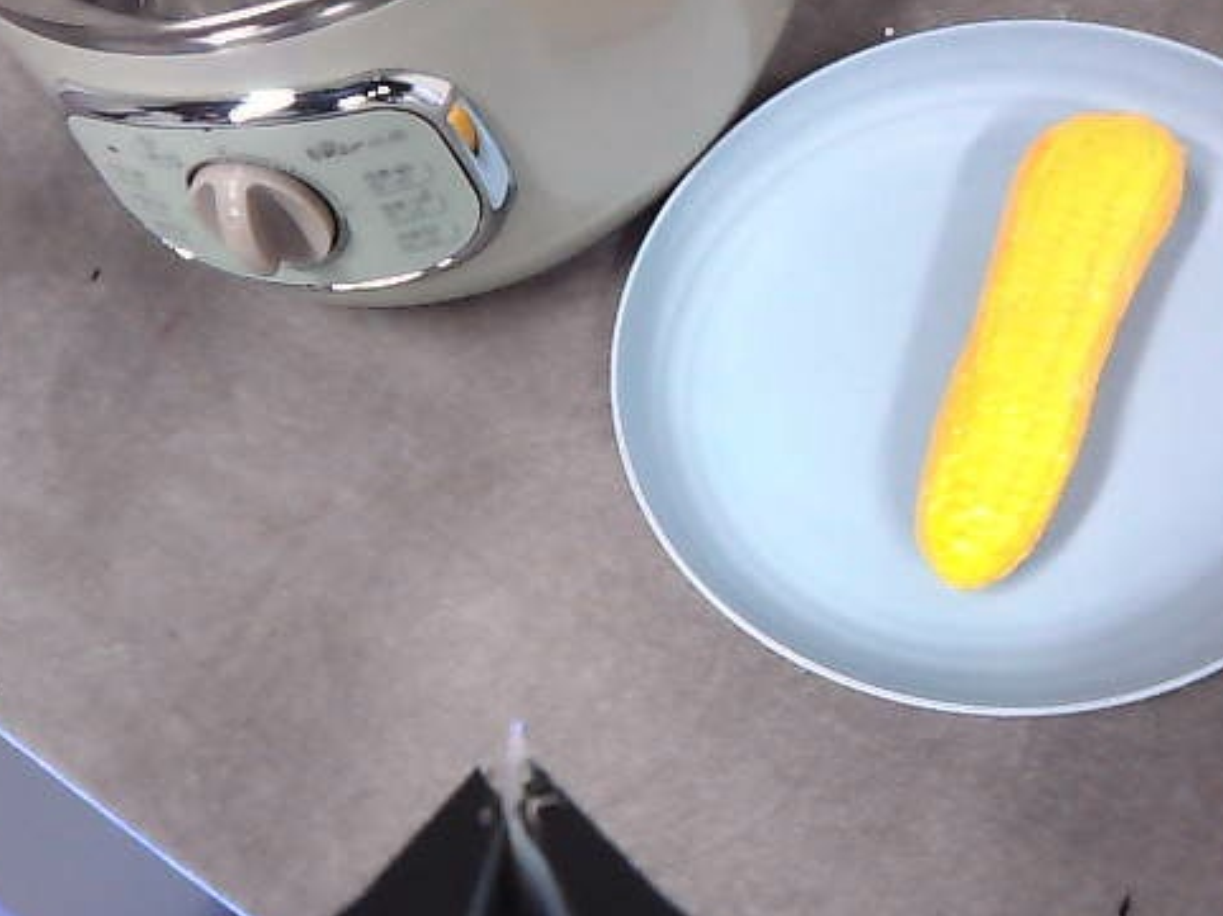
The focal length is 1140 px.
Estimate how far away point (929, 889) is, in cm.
29.1
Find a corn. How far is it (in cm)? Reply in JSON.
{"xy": [1094, 194], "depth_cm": 29.2}
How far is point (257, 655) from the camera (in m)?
0.363
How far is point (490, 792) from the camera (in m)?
0.120
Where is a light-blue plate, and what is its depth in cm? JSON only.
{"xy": [797, 308], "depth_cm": 34.3}
